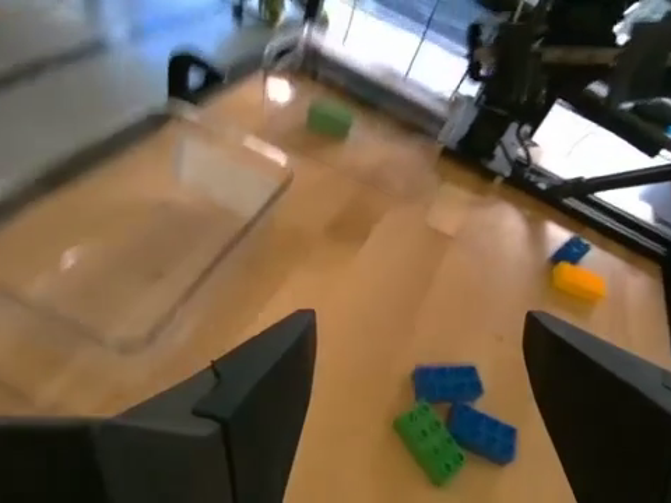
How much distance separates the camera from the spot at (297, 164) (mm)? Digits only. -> 617
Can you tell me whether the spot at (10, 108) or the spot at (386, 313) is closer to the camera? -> spot at (386, 313)
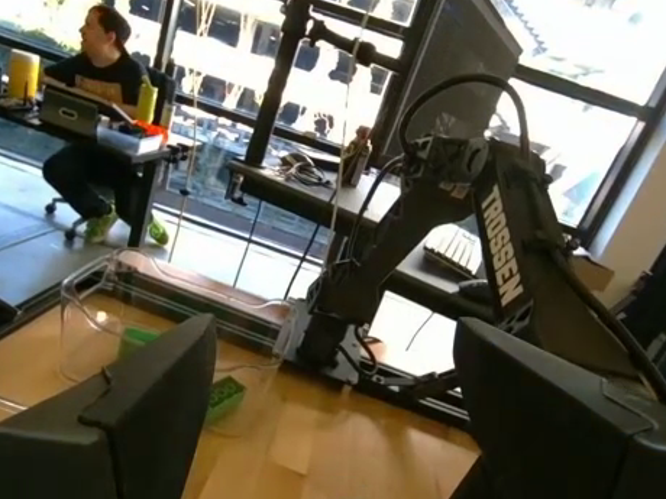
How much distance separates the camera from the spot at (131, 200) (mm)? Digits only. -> 2420
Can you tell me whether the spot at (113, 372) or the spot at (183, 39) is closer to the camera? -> spot at (113, 372)
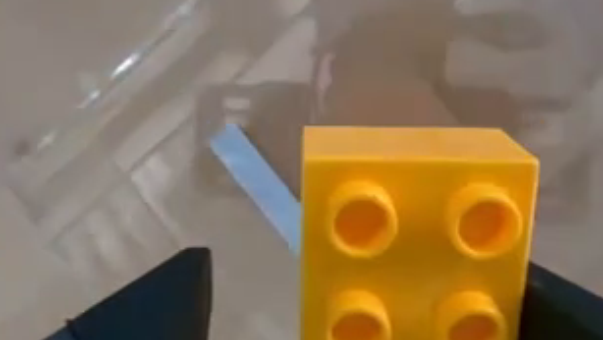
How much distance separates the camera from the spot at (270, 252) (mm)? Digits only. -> 178
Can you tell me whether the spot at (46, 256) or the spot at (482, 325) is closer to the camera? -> spot at (482, 325)
